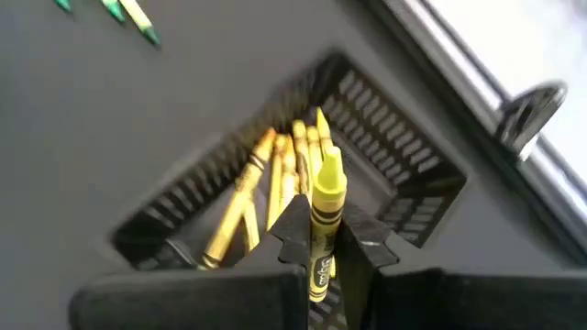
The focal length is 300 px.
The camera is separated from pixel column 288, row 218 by 83 mm.
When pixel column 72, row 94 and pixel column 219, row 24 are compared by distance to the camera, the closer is pixel column 72, row 94.
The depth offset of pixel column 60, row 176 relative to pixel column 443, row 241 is -45 mm.
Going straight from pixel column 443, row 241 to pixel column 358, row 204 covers 70 mm.
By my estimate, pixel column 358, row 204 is 198 mm from the camera.
